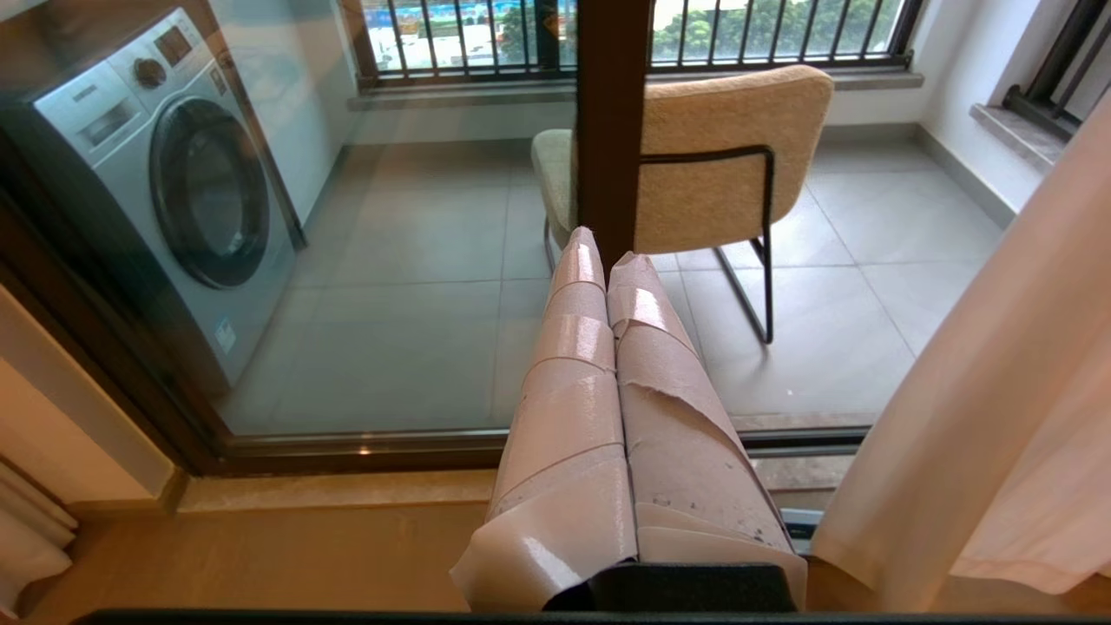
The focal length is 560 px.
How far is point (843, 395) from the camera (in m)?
1.509
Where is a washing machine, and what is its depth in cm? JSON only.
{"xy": [133, 140], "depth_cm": 78.6}
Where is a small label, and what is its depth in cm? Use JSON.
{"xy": [226, 335], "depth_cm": 107.0}
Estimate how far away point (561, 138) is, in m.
0.791
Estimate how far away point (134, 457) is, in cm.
117.7
